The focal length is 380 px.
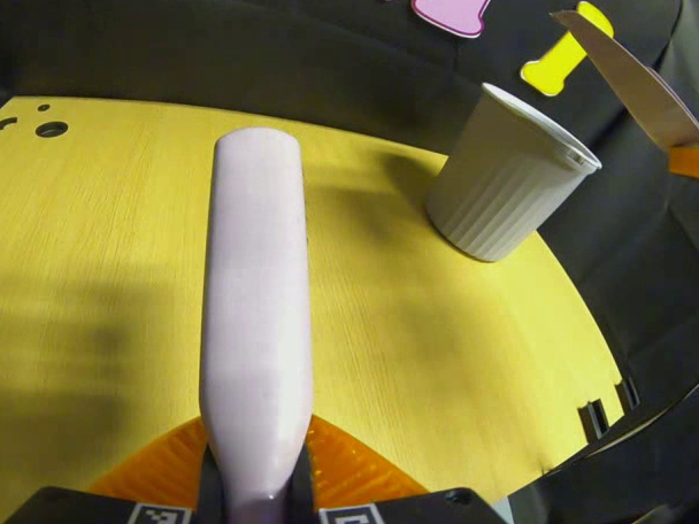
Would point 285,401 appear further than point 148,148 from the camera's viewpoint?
No

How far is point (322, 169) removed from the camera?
1.975 feet

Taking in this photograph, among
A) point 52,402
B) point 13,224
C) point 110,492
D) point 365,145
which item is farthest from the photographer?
point 365,145

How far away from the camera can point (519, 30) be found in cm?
49.1

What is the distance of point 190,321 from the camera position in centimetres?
31.8

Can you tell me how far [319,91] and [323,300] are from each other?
452 mm

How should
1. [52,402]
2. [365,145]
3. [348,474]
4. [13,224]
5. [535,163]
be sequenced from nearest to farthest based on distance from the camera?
1. [348,474]
2. [52,402]
3. [13,224]
4. [535,163]
5. [365,145]

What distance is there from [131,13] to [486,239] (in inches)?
26.88

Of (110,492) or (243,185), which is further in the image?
(243,185)

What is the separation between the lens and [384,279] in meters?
0.474

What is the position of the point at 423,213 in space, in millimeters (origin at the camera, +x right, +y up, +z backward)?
(132, 94, -632)

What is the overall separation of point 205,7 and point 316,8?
0.570 feet

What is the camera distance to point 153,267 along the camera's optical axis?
0.340 meters

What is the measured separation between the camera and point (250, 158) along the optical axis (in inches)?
5.33

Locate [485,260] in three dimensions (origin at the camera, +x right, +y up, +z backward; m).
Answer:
(0.237, 0.001, -0.607)

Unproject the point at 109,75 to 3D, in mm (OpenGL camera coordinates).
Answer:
(-388, 370, -452)

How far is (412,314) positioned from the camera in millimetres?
450

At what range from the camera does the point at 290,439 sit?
3.99 inches

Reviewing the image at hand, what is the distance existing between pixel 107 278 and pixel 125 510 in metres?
0.317

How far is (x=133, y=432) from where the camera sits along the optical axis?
22.4 centimetres

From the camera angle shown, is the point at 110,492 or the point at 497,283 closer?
the point at 110,492

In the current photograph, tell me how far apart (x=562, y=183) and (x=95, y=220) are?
0.614 meters

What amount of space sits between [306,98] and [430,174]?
0.315m
